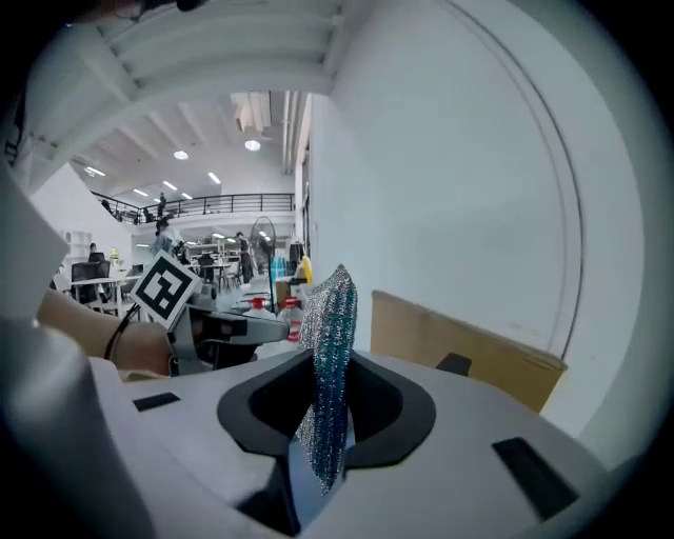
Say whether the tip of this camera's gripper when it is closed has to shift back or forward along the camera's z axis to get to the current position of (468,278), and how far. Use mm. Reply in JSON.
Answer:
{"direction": "forward", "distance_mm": 167}

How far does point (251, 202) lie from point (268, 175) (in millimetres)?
1135

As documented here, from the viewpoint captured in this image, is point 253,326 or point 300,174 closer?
point 253,326

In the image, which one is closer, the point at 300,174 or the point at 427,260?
the point at 427,260

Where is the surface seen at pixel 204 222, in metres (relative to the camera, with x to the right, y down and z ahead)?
(-4.699, -1.614, 4.639)

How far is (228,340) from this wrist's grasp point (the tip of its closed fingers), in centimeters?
13.5

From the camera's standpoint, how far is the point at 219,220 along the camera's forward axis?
189.45 inches

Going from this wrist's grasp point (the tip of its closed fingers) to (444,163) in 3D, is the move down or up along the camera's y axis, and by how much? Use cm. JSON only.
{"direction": "up", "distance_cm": 30.5}

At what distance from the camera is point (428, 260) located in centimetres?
38.0

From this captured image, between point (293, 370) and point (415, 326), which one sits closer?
point (293, 370)

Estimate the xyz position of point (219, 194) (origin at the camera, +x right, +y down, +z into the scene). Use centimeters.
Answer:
(-415.8, -262.7, 464.2)

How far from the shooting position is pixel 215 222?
4.773 meters

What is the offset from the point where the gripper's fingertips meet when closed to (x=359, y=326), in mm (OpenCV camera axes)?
(129, 254, 681)

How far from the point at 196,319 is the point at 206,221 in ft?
21.579

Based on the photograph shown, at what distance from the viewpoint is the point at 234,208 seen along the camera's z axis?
16.127 ft

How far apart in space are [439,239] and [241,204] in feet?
20.504

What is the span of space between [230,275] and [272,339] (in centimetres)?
425.5

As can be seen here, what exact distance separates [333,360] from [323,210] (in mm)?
1545

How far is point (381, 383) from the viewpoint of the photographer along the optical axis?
0.064 metres

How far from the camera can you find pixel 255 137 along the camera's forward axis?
3.700 metres

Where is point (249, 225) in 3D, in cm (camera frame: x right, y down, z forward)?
(-312.4, -150.6, 521.0)

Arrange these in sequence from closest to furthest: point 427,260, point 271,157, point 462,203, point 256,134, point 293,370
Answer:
1. point 293,370
2. point 462,203
3. point 427,260
4. point 256,134
5. point 271,157

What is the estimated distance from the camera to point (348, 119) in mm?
827

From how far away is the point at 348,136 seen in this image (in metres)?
0.847

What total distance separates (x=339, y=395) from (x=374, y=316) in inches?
22.84

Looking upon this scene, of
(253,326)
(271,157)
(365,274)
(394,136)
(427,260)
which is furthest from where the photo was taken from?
(271,157)

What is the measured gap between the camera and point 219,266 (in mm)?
3414
